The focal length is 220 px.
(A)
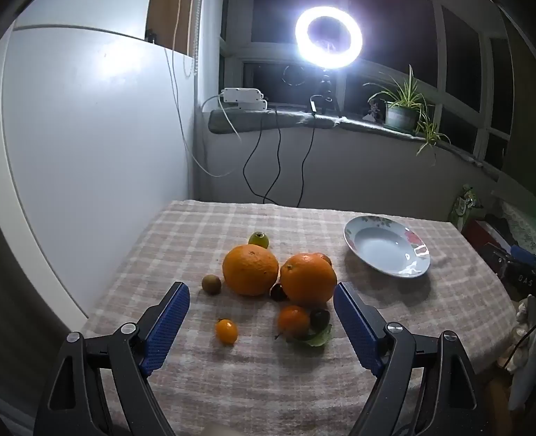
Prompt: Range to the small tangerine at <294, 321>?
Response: About 0.212 m.

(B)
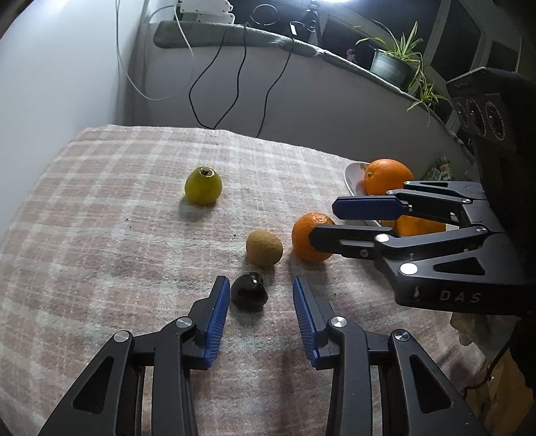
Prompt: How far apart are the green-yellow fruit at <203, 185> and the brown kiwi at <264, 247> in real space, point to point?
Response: About 0.077 m.

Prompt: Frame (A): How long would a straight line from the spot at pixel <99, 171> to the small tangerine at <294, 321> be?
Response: About 0.347 m.

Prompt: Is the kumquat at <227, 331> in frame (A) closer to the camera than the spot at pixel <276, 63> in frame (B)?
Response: Yep.

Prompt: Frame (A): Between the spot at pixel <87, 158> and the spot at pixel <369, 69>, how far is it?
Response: About 1.594 m.

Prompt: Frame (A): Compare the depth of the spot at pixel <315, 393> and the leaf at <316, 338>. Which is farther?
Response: The leaf at <316, 338>.

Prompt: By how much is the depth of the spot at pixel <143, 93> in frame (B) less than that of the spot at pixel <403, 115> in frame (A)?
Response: 0.210 m.

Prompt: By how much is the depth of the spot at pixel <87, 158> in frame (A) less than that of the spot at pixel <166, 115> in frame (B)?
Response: 0.266 m.

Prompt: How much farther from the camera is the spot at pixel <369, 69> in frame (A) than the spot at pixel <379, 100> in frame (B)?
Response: 0.539 m.

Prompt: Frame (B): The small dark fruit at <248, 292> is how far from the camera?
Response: About 0.127 m.

